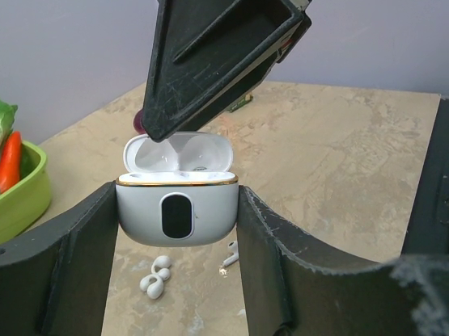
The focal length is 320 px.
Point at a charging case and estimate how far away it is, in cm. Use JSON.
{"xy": [178, 191], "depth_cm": 12.7}
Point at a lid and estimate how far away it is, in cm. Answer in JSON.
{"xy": [187, 150], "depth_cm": 14.9}
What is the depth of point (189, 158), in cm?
14.9
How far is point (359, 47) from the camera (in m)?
0.630
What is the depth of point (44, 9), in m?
0.671
